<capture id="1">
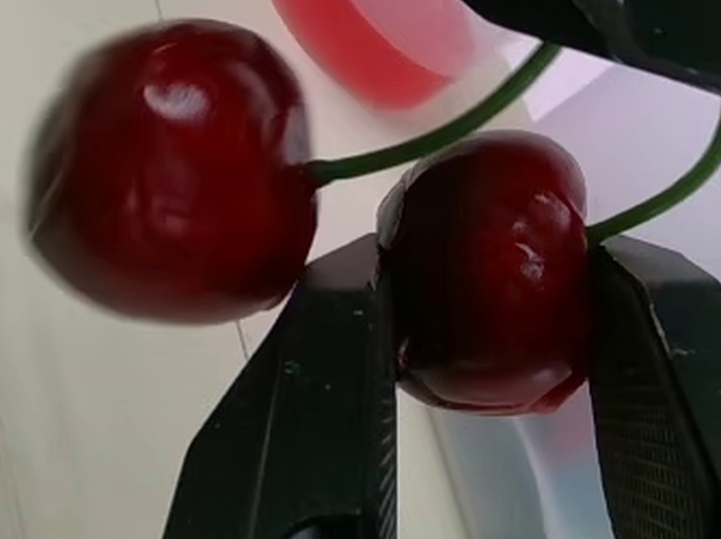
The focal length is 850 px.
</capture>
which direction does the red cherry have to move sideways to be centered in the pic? Right
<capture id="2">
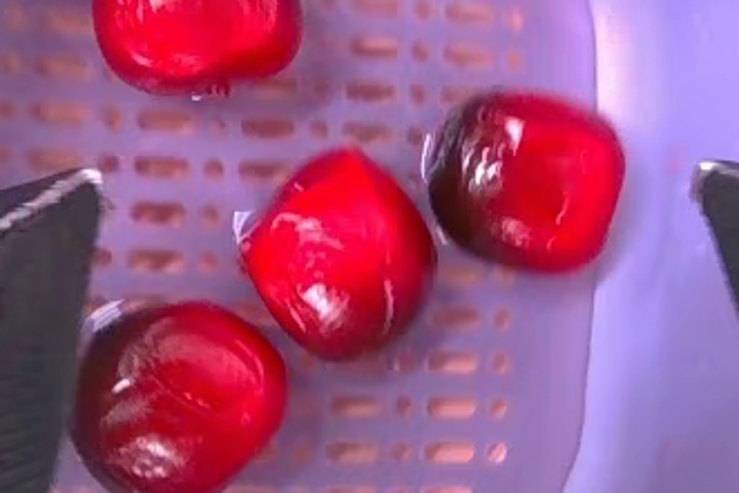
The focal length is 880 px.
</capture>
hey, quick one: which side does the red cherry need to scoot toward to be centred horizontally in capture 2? Right
